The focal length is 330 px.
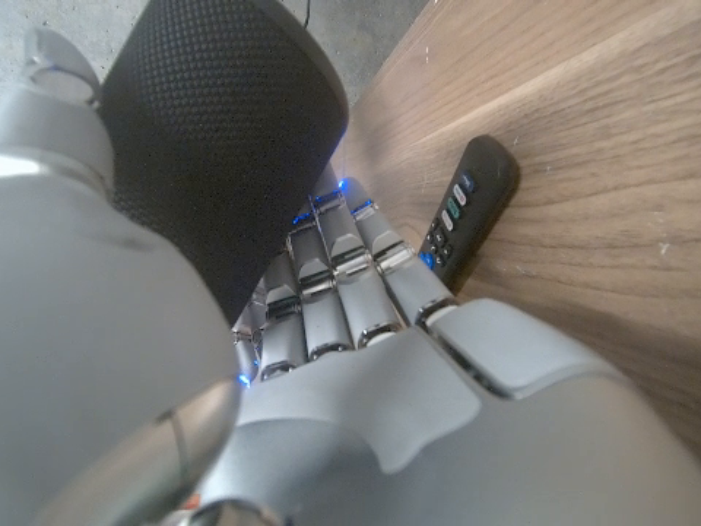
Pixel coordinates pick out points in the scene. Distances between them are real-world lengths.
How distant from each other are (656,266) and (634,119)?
0.175 feet

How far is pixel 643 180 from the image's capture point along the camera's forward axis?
13.6 centimetres

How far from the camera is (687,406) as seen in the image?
122 mm

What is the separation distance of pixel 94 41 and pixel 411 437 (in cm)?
86.9

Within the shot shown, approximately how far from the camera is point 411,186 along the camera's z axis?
0.336m

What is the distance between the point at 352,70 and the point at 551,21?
0.784 metres

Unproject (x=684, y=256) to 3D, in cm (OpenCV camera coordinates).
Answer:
(11.3, -0.2, 12.4)

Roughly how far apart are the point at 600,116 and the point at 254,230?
0.506 feet

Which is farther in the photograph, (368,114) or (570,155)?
(368,114)

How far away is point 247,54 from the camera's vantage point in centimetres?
7.8

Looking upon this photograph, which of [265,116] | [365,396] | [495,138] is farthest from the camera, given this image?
[495,138]

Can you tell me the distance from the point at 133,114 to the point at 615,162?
0.175 meters

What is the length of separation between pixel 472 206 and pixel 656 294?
0.095 metres

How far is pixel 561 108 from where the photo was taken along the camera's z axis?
6.73 inches

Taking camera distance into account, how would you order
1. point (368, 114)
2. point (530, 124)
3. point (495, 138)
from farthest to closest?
point (368, 114), point (495, 138), point (530, 124)

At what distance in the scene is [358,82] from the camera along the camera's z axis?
877 mm

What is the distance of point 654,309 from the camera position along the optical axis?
13.2 cm

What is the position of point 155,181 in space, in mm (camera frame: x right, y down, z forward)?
(-51, -19, 81)

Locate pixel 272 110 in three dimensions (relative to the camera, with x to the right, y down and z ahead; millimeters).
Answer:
(-21, -36, 84)

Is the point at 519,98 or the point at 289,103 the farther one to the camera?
the point at 519,98

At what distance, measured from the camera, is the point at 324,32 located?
85.0 centimetres

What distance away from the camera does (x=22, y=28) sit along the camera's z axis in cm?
58.1

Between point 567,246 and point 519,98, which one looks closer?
point 567,246
